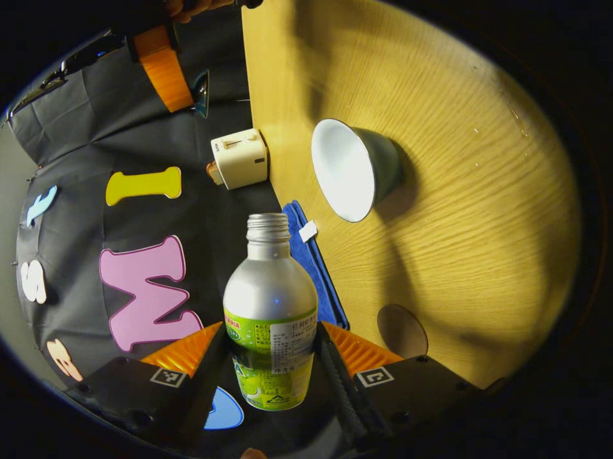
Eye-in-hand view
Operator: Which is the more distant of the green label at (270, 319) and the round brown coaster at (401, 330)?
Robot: round brown coaster
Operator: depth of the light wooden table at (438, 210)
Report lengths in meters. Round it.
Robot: 0.12
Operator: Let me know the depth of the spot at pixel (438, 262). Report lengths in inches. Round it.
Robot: 5
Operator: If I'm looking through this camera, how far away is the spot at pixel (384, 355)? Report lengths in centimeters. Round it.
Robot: 9
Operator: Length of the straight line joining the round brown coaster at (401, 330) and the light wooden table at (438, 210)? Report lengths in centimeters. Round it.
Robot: 17
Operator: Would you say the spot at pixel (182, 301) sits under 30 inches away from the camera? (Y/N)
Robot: Y.
